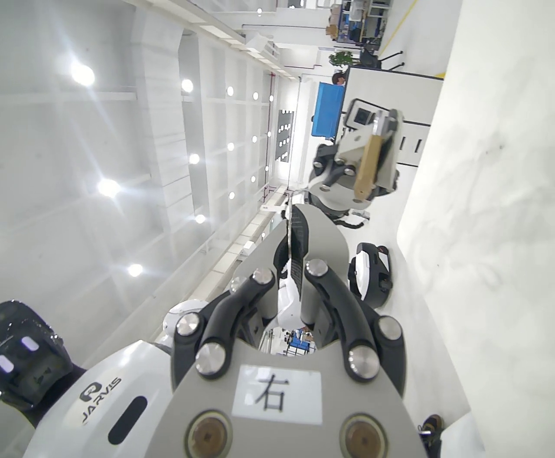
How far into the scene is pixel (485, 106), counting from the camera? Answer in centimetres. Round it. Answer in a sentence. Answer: The distance between the lens and pixel (485, 106) is 26 centimetres.
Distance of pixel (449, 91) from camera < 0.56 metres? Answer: Yes.
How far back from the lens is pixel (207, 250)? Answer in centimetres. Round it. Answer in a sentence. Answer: Pixel (207, 250) appears at a camera distance of 562 centimetres.
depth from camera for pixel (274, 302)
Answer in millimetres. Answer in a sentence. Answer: The depth of pixel (274, 302) is 88 millimetres.
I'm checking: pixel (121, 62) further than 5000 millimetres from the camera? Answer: No.
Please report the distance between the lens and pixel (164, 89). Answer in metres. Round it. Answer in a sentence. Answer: The range from the camera to pixel (164, 89) is 3.54 metres.
